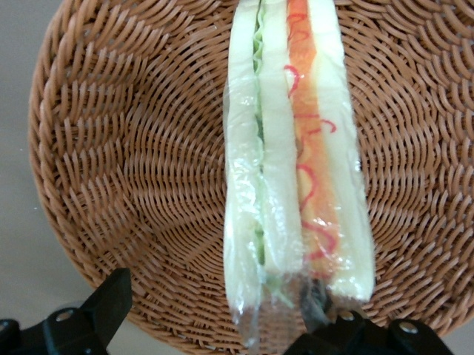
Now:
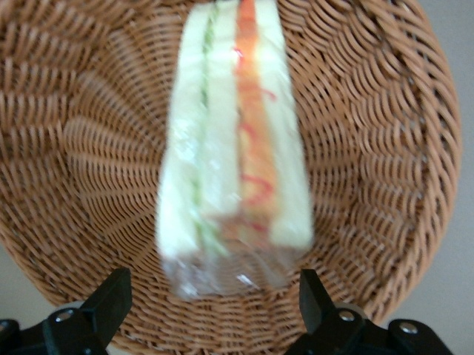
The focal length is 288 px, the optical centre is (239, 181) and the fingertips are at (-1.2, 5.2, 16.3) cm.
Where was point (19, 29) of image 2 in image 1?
[71, 88]
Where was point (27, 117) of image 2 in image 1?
[91, 170]
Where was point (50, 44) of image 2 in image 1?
[99, 92]
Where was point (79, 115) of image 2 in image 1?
[135, 152]
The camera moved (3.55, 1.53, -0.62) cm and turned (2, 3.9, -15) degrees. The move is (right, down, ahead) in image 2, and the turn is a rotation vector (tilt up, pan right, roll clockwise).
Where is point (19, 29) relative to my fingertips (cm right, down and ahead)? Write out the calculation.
Same point in image 1: (71, 88)
Lens distortion: small
Corrected for the turn = (71, 88) rotated by (-2, -3.9, 15) degrees = (76, 52)
Shift in x = 76 − 19 = 57 px
Pixels from centre = 76 − 239 = -163 px
Depth = (focal length × move right − pixels from centre × move ahead) / shift = (288 × 3.55 − (-163) × (-0.62)) / 57 = (1022.4 − 101.06) / 57 = 921.34 / 57 = 16.2 cm
Right of the camera = (x − centre x) × depth / focal length = (19 − 239) × 16.2 / 288 = -12.4 cm
Down from the camera = (y − centre y) × depth / focal length = (29 − 181) × 16.2 / 288 = -8.6 cm
Offset = (right, down, depth) − fingertips = (-12.4, -8.6, 16.2) − (-1.2, 5.2, 16.3) = (-11.2, -13.8, -0.1) cm
Between the fingers? no
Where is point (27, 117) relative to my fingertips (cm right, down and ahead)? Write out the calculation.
Same point in image 1: (91, 170)
Lens distortion: small
Corrected for the turn = (91, 170) rotated by (-2, -3.9, 15) degrees = (73, 138)
Shift in x = 73 − 27 = 46 px
Pixels from centre = 73 − 239 = -166 px
Depth = (focal length × move right − pixels from centre × move ahead) / shift = (288 × 3.55 − (-166) × (-0.62)) / 46 = (1022.4 − 102.92) / 46 = 919.48 / 46 = 20.0 cm
Right of the camera = (x − centre x) × depth / focal length = (27 − 239) × 20.0 / 288 = -14.7 cm
Down from the camera = (y − centre y) × depth / focal length = (117 − 181) × 20.0 / 288 = -4.4 cm
Offset = (right, down, depth) − fingertips = (-14.7, -4.4, 20.0) − (-1.2, 5.2, 16.3) = (-13.5, -9.6, 3.7) cm
Between the fingers? no
